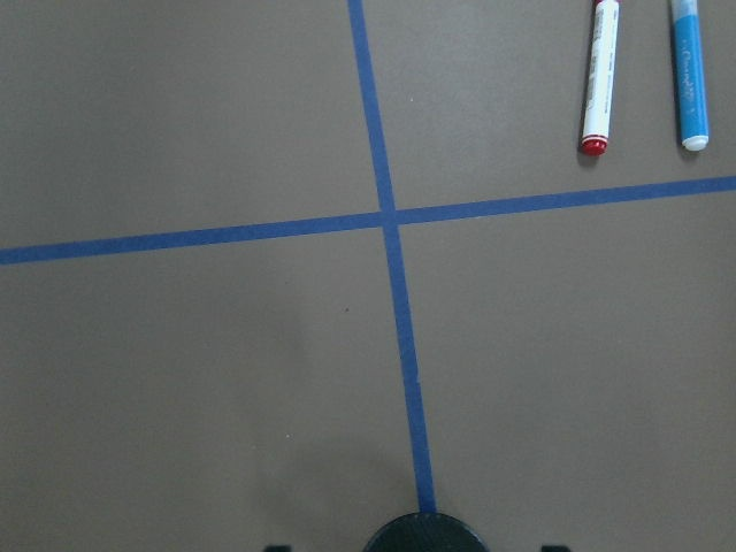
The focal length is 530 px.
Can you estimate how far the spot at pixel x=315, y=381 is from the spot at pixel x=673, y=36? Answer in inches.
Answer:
approximately 13.8 inches
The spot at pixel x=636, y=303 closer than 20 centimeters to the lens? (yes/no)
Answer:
no
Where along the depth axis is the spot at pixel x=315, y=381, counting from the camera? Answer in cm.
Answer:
approximately 32.1 centimeters
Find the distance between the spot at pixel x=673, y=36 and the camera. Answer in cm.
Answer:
approximately 38.0 centimeters
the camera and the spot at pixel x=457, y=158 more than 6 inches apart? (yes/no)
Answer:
yes
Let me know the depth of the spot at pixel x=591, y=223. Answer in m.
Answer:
approximately 0.348 meters
